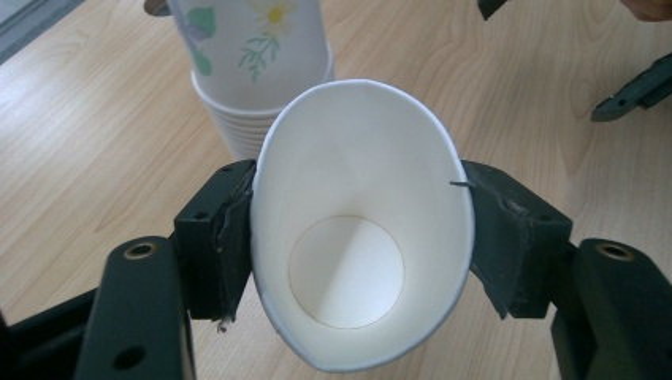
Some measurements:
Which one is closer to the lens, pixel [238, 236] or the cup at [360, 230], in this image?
Pixel [238, 236] sits closer.
